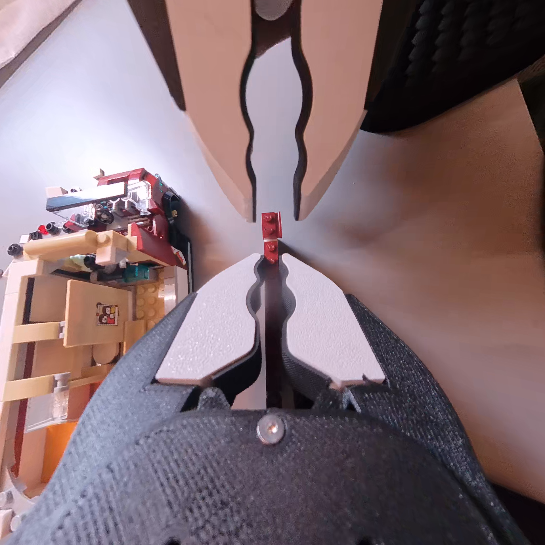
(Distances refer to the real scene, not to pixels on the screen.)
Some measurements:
straight-line distance pixel (227, 313) to pixel (129, 248) - 7.4 cm
measured distance pixel (52, 223) to pixel (434, 472) - 28.4 cm
pixel (227, 313) distance from lens - 8.6 cm
pixel (196, 156) depth (from camera) - 20.0 cm
